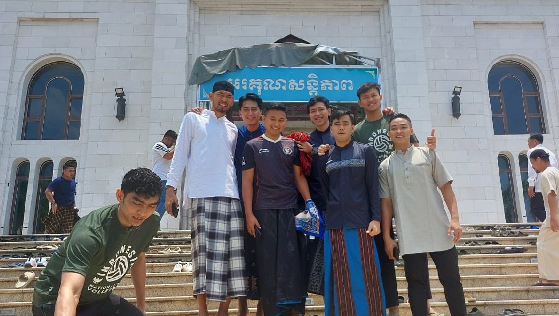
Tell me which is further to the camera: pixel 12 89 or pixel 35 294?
pixel 12 89

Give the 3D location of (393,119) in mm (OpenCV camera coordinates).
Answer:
(942, -315, 3720)

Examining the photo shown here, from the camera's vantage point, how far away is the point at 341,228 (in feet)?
11.4

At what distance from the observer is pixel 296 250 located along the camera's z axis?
142 inches

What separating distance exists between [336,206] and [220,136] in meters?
1.20

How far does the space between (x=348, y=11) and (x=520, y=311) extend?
8.01 meters

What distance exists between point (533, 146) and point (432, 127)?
255 cm

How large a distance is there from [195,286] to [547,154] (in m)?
3.97

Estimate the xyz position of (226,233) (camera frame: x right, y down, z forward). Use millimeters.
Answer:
(-428, 615, 3712)

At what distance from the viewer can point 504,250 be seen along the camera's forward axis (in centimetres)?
585

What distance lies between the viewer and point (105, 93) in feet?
32.0

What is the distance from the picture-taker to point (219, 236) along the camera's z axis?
12.1 ft

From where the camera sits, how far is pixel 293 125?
983cm

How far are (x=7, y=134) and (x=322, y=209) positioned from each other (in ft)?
27.7

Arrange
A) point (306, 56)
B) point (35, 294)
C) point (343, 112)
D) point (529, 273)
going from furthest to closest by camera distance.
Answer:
point (306, 56)
point (529, 273)
point (343, 112)
point (35, 294)

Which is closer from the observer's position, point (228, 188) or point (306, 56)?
point (228, 188)

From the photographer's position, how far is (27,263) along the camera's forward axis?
5.57 meters

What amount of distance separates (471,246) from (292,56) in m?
4.86

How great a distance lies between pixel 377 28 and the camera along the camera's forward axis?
10.3 m

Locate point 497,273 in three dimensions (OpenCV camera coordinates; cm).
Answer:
(253, 134, 512)

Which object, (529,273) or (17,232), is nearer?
(529,273)

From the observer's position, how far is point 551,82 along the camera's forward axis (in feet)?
32.5

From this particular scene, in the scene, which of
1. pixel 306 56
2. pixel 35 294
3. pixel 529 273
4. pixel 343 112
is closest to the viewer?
pixel 35 294
